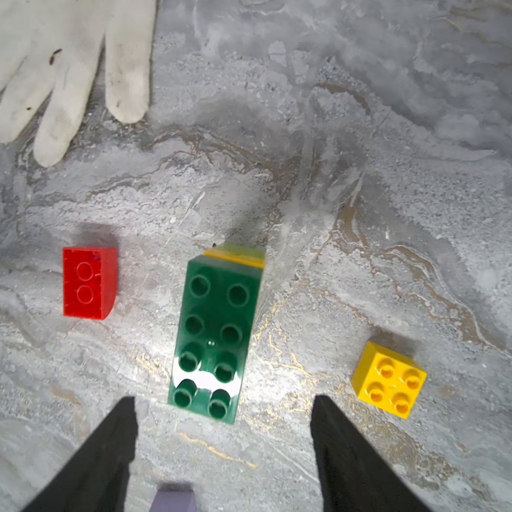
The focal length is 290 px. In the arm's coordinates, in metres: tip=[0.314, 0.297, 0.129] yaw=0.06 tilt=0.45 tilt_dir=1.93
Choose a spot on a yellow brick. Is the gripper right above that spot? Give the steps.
Yellow brick: at (388, 379)
Going straight down, the gripper lands at: (237, 376)
Error right in the image ≈ 0.088 m
Error up in the image ≈ -0.028 m
Image right, in the arm's axes = (cos(yaw), sin(yaw)) = (cos(0.06), sin(0.06)) = (0.998, 0.060)
Image up, in the arm's axes = (-sin(yaw), cos(yaw)) = (-0.060, 0.998)
Move = error right · image right + error up · image up = 0.088 · (0.998, 0.060) + (-0.028) · (-0.060, 0.998) = (0.090, -0.023) m
New position = tip + move = (0.314, 0.297) + (0.090, -0.023) = (0.404, 0.274) m
Distance to move = √(0.090² + (-0.023)²) = 0.093 m
Lined up (within 0.02 m)? 0.093 ≥ 0.02, so no
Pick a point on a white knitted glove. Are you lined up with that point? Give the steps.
White knitted glove: at (59, 66)
Going straight down, the gripper lands at: (237, 376)
Error right in the image ≈ -0.146 m
Error up in the image ≈ 0.176 m
Image right, in the arm's axes = (cos(yaw), sin(yaw)) = (cos(0.06), sin(0.06)) = (0.998, 0.060)
Image up, in the arm's axes = (-sin(yaw), cos(yaw)) = (-0.060, 0.998)
Move = error right · image right + error up · image up = -0.146 · (0.998, 0.060) + 0.176 · (-0.060, 0.998) = (-0.156, 0.167) m
New position = tip + move = (0.314, 0.297) + (-0.156, 0.167) = (0.158, 0.464) m
Distance to move = √((-0.156)² + 0.167²) = 0.229 m
Lined up (within 0.02 m)? 0.229 ≥ 0.02, so no
